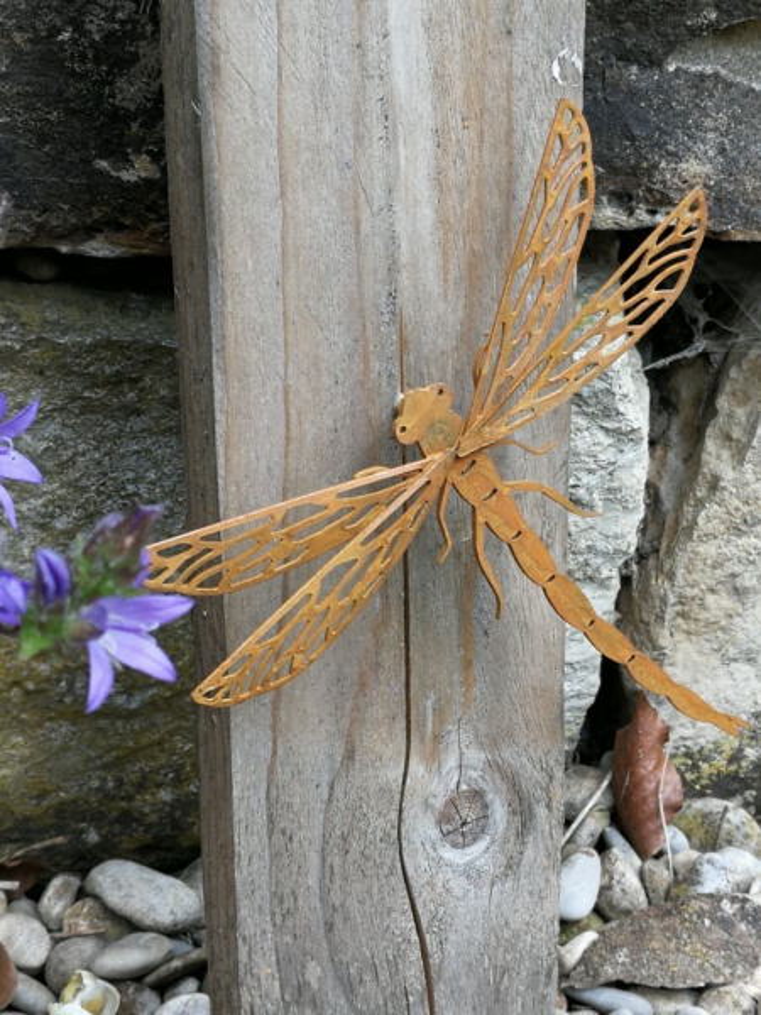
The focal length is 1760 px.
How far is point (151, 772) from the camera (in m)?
0.598
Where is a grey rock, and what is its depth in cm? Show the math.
Location: (601, 488)
Opposite edges: (575, 741), (616, 244)
Size in the image = √((616 - 575)² + (741 - 244)²) = 499 px
Real size ≈ 17.5 cm
Depth = focal length · real size / size in the image = 1760 · 17.5 / 499 = 61.7 cm
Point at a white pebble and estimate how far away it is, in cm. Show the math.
Location: (579, 885)
Opposite edges: (570, 921), (585, 850)
Size in the image = √((585 - 570)² + (921 - 850)²) = 73 px
Real size ≈ 2.5 cm
Depth = focal length · real size / size in the image = 1760 · 2.5 / 73 = 60.3 cm
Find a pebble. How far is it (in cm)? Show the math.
Location: (146, 897)
Opposite edges: (90, 873), (202, 921)
Size in the image = √((202 - 90)² + (921 - 873)²) = 122 px
Real size ≈ 4.0 cm
Depth = focal length · real size / size in the image = 1760 · 4.0 / 122 = 57.7 cm
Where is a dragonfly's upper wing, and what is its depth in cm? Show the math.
Location: (538, 263)
Opposite edges: (484, 425), (579, 110)
Size in the image = √((579 - 484)² + (425 - 110)²) = 329 px
Real size ≈ 9.1 cm
Depth = focal length · real size / size in the image = 1760 · 9.1 / 329 = 48.7 cm
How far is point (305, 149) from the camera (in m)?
0.479
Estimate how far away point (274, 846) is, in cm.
50.4
